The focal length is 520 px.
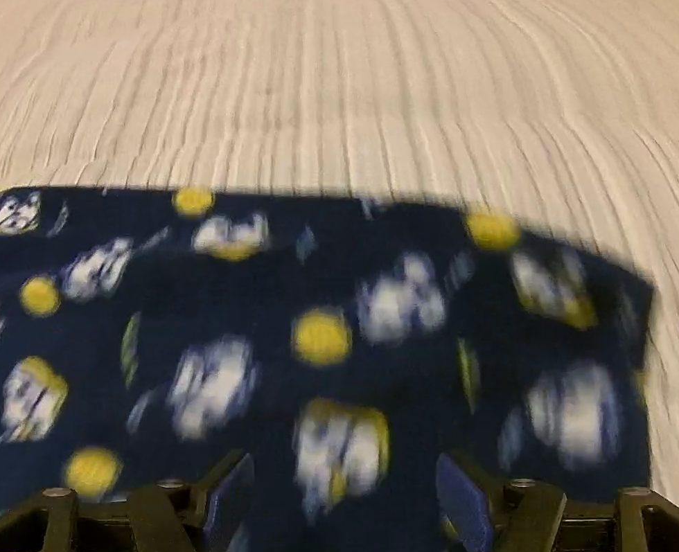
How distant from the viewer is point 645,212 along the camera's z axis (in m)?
0.300

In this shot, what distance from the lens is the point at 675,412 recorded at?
0.227m

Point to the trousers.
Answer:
[270,339]

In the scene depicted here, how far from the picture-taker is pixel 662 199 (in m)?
0.307

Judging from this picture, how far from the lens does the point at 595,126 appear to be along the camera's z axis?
1.156 ft

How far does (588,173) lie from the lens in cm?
32.3
